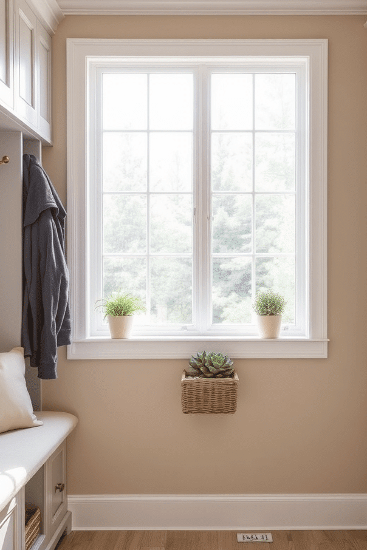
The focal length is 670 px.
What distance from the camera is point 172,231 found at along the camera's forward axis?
3486mm

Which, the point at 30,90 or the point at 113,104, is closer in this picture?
the point at 30,90

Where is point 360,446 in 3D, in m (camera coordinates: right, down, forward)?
(0.90, 0.87, 3.33)

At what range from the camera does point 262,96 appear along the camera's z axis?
353 centimetres

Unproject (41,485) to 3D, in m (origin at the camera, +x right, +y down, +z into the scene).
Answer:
(-0.62, 0.92, 2.91)

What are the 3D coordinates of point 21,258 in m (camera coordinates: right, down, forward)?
(-0.71, -0.07, 3.01)

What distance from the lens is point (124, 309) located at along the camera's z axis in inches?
131

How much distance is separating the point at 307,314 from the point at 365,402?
1.76 feet

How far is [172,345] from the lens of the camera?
3.35 m

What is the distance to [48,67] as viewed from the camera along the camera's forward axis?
340cm

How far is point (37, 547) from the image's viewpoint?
2770 millimetres

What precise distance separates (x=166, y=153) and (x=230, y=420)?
1405 mm

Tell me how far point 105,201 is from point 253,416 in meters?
1.34

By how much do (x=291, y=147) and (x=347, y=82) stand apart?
42 cm

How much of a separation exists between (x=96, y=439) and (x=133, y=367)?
0.41 metres

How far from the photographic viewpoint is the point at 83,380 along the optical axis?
3.38 m

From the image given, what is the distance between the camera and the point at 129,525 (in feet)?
11.0

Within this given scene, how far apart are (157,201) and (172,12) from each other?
0.92 meters

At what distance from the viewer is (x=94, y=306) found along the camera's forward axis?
11.5ft
